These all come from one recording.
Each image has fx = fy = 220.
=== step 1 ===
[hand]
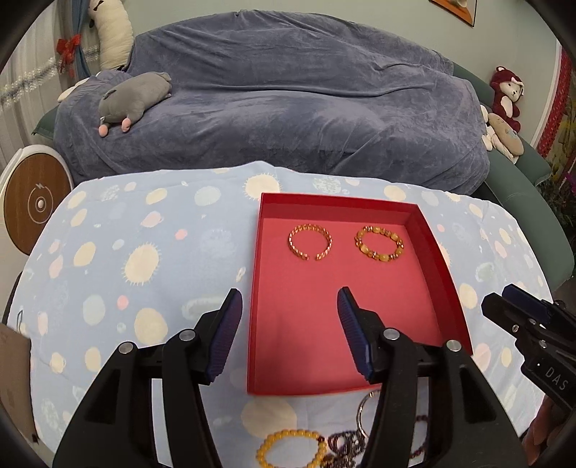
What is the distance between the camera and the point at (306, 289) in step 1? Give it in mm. 261 mm
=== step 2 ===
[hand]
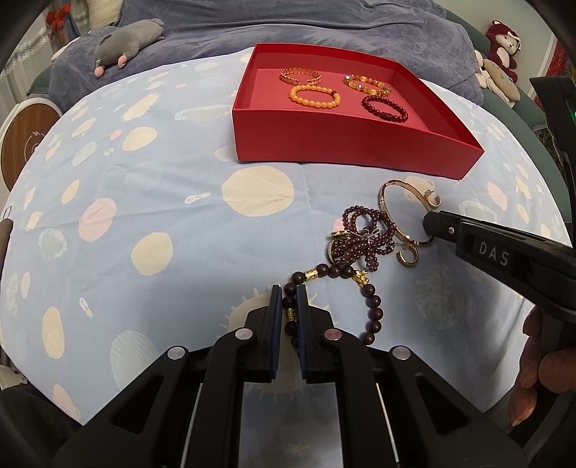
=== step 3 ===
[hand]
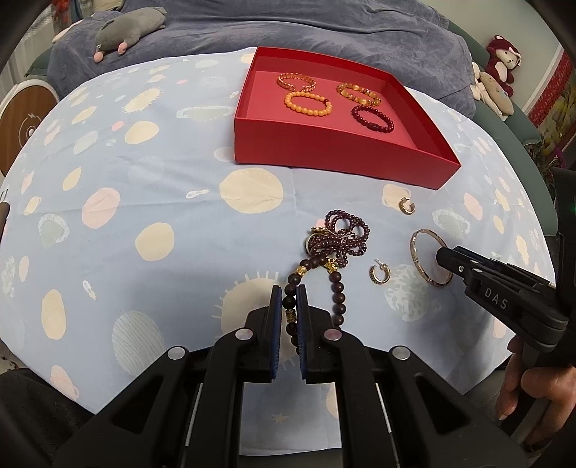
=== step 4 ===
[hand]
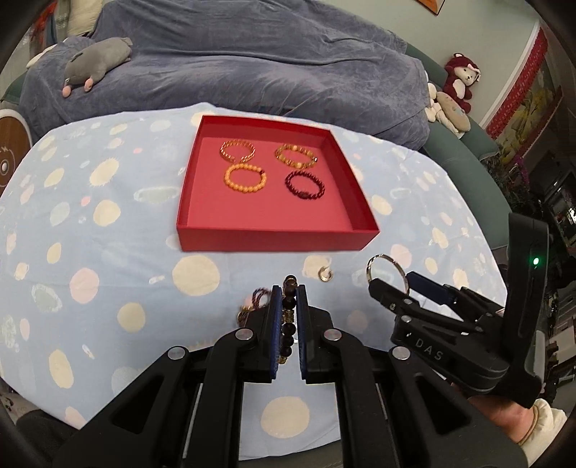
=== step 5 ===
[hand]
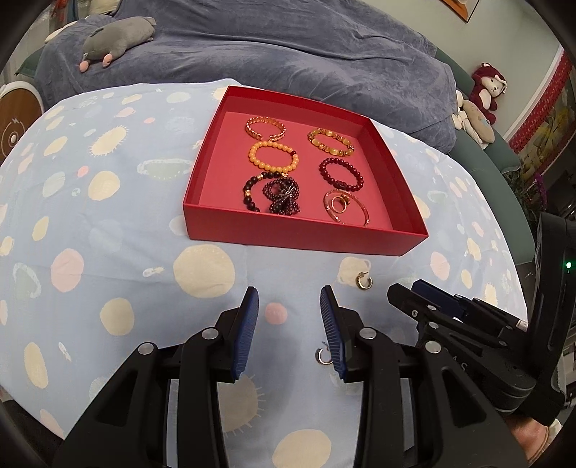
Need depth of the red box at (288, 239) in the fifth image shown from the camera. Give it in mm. 200 mm
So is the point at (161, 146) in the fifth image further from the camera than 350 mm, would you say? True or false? false
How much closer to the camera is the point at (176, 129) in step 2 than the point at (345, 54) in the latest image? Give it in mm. 699 mm
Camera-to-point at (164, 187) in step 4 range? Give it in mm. 282 mm
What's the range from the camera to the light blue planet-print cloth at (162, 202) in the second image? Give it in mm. 154 mm
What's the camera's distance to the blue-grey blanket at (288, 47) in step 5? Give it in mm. 847 mm
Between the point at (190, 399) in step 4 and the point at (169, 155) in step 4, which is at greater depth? the point at (169, 155) in step 4
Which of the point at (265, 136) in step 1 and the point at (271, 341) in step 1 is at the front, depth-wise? the point at (271, 341) in step 1
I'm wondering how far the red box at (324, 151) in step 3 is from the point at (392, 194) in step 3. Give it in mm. 88 mm
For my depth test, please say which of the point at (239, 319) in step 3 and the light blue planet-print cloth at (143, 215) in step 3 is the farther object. the light blue planet-print cloth at (143, 215) in step 3
